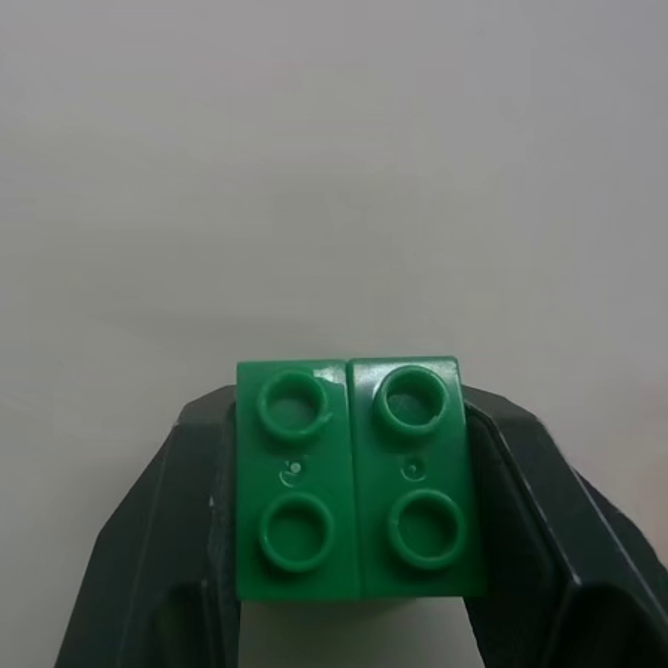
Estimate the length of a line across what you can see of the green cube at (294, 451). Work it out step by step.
Physical span ≈ 3.2 cm
Edges: (293, 363), (298, 600)
Span in pixels = sqrt((298 - 293)^2 + (600 - 363)^2) = 237 px
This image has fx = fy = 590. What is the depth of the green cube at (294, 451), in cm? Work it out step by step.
Depth = focal length * physical span / span in pixels = 590 * 3.2 / 237 = 8.0 cm
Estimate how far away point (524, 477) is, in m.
0.067
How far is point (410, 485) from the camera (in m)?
0.079
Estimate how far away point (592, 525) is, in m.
0.062
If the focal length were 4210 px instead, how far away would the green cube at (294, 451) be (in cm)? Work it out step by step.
Depth = focal length * physical span / span in pixels = 4210 * 3.2 / 237 = 56.8 cm
